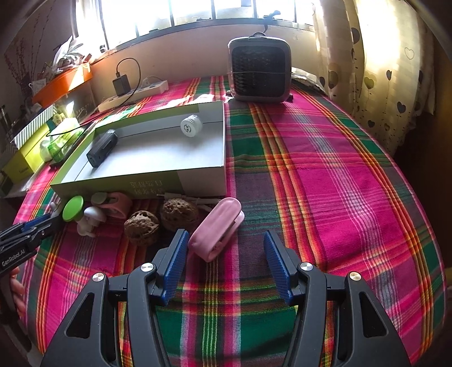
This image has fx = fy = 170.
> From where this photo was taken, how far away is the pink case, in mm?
roughly 113mm
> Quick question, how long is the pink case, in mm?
roughly 47mm
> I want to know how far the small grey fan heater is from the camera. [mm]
roughly 246mm
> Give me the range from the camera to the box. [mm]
roughly 213mm
